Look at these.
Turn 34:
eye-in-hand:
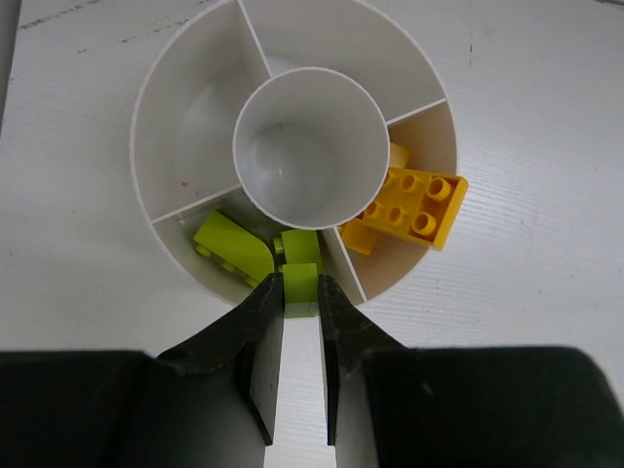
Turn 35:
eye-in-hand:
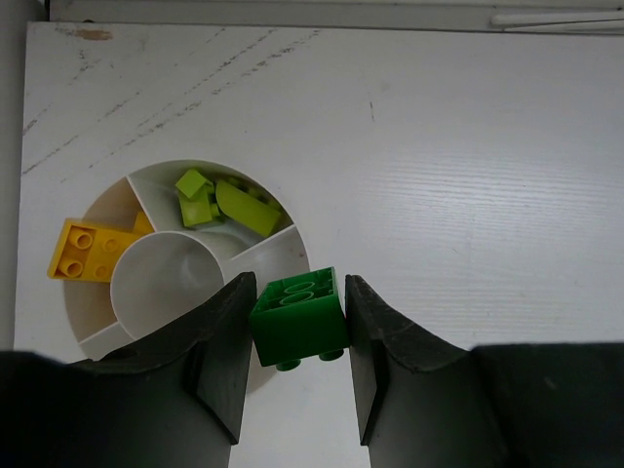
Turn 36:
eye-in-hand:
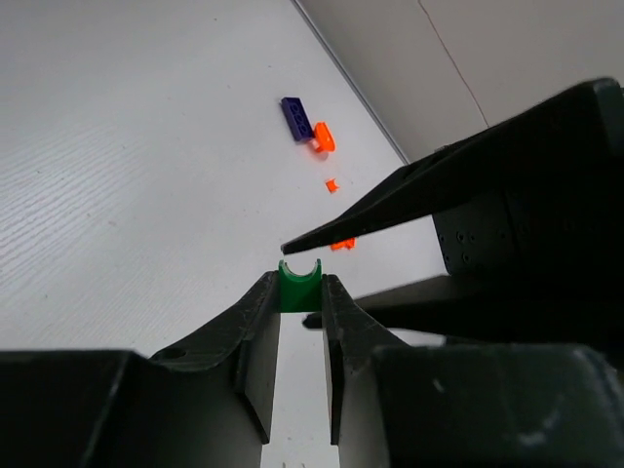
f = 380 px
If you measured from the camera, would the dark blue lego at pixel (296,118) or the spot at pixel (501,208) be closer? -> The spot at pixel (501,208).
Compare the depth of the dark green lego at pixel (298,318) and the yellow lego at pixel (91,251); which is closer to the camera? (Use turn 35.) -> The dark green lego.
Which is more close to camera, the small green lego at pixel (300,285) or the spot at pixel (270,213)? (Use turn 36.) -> The small green lego at pixel (300,285).
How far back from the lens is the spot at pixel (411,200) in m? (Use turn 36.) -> 0.135 m.
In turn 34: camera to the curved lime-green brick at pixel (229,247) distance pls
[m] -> 0.204 m.
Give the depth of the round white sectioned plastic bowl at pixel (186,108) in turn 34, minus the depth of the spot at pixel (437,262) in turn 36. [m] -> -0.511 m.
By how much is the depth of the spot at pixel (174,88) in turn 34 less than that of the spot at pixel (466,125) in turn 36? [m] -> 0.550 m.
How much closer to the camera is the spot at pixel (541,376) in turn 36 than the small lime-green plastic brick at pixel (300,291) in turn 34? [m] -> 0.113 m.
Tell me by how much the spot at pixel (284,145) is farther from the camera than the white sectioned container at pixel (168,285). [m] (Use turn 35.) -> 0.054 m.
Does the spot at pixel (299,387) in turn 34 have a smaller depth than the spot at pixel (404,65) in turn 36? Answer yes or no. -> Yes.
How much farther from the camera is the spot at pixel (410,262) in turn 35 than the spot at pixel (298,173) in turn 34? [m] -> 0.066 m.
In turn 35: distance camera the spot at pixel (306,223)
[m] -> 0.311 m.
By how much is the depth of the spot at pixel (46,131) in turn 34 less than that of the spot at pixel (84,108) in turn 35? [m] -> 0.079 m.
